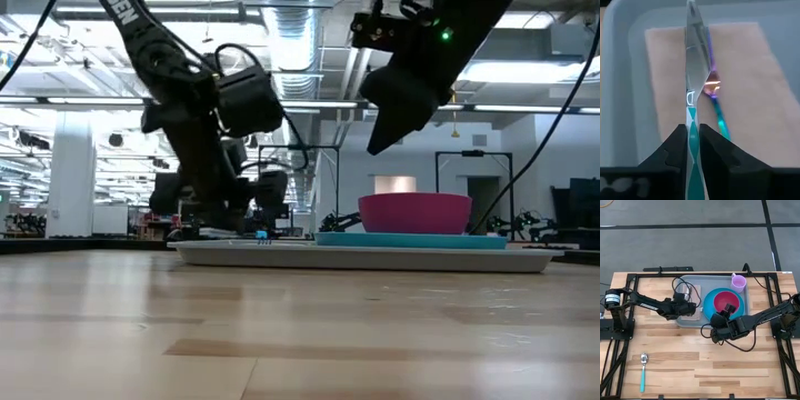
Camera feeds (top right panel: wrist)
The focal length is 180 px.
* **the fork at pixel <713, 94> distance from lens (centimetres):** 15.9
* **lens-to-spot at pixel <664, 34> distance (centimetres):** 19.1
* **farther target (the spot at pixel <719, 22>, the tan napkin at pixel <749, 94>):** spot at pixel <719, 22>
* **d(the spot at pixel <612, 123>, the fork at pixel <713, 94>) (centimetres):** 8.5
